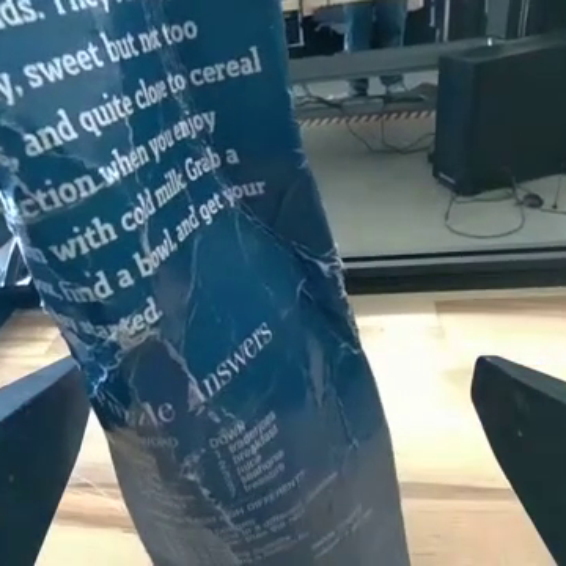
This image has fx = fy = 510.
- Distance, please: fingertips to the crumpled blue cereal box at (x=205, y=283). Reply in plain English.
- Straight-line range from the fingertips to the crumpled blue cereal box at (x=205, y=283): 39 millimeters.
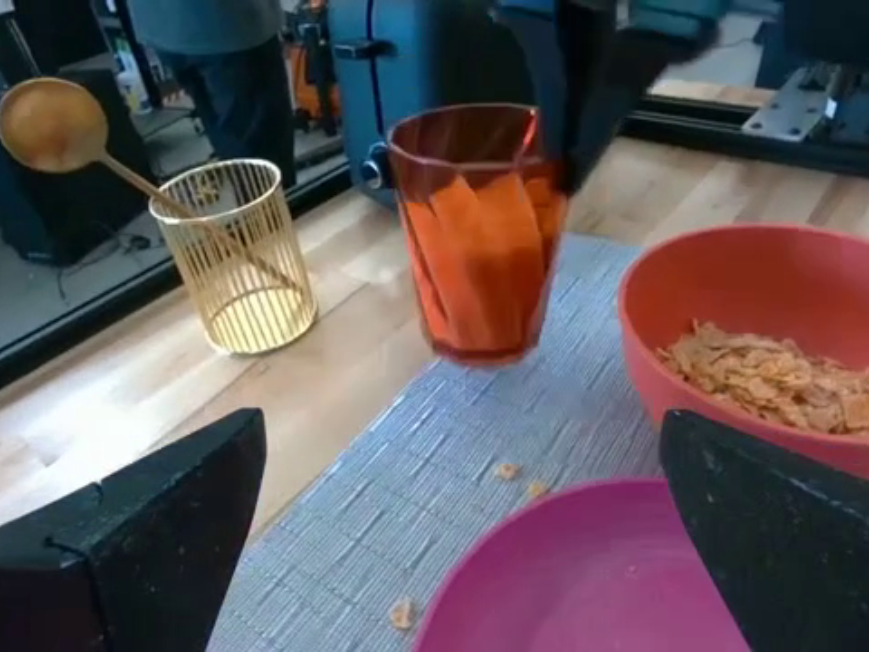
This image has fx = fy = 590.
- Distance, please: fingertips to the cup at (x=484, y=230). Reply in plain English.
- Straight-line range from the fingertips to the cup at (x=484, y=230): 162 millimeters.
